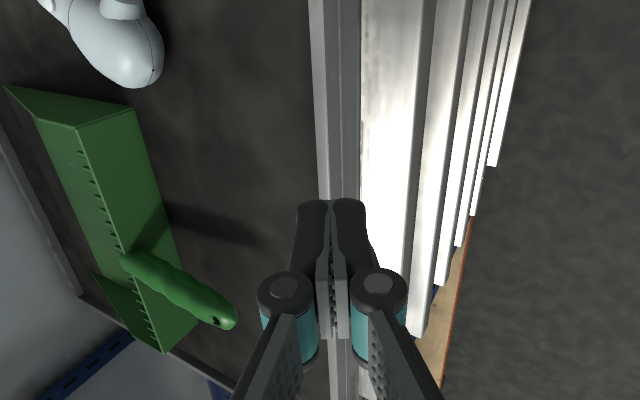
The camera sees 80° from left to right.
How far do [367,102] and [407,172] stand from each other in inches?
1.97

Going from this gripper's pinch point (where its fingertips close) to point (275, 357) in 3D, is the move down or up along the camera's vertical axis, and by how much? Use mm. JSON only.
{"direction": "down", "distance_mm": 17}

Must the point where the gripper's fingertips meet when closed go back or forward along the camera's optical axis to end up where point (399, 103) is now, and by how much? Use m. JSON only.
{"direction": "forward", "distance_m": 0.086}

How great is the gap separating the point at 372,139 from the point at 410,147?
0.081ft

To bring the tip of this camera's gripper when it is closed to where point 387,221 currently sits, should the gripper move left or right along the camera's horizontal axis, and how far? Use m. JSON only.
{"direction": "right", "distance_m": 0.042}

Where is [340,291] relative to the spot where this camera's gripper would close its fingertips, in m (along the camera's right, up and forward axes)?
(0.001, -0.008, -0.030)

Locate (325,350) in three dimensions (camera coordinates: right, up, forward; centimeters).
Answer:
(0.5, -12.6, 32.2)

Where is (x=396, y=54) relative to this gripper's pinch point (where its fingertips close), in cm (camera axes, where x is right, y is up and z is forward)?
(3.7, 9.6, 7.4)

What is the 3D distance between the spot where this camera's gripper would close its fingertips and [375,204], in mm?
134

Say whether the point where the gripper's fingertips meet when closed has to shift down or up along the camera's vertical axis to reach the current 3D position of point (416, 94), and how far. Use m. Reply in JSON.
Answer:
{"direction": "up", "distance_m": 0.076}

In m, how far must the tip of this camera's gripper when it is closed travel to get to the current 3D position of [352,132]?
0.115

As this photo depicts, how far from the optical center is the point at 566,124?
0.898m

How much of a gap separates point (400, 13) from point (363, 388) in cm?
33.3

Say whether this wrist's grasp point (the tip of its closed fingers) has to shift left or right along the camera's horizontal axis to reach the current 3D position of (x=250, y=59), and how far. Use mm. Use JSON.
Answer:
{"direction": "left", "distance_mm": 45}

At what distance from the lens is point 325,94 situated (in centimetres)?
19.6

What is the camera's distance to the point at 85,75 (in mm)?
315

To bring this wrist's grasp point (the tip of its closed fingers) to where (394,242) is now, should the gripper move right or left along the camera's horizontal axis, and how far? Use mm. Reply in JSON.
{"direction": "right", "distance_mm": 48}

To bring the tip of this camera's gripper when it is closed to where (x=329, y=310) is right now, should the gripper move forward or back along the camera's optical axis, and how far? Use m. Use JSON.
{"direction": "back", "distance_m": 0.026}

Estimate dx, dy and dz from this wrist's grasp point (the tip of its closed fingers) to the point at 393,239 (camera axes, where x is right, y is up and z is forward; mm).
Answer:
(48, -11, 135)

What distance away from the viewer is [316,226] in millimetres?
124
